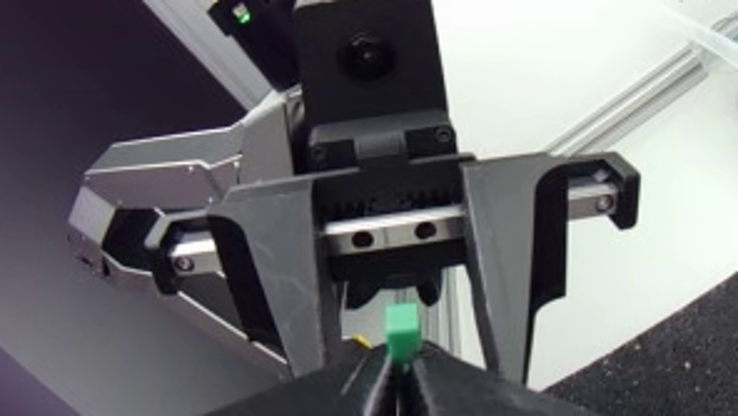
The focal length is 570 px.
Q1. Need the farther of point <330, 130> and point <519, 227> from the camera.
(a) point <330, 130>
(b) point <519, 227>
A1. (a) point <330, 130>

Q2. Tell me if point <73, 302> is beyond 0.77 m from the camera.
(a) Yes
(b) No
A2. (a) Yes

Q3. Camera-wise, point <180, 407> or point <71, 387>, which is closer?
(a) point <71, 387>
(b) point <180, 407>
A3. (a) point <71, 387>

Q4. Can you measure point <11, 277> to point <519, 227>?
(a) 2.9 m
(b) 1.5 m
A4. (b) 1.5 m

Q5. How far into the scene is point <602, 305>, counting from the camera?
(a) 1.7 m
(b) 1.2 m
(c) 0.8 m
(d) 0.5 m
A5. (d) 0.5 m

Q6. what depth is point <11, 277> at
(a) 0.3 m
(b) 0.1 m
(c) 1.2 m
(d) 0.6 m
A6. (c) 1.2 m

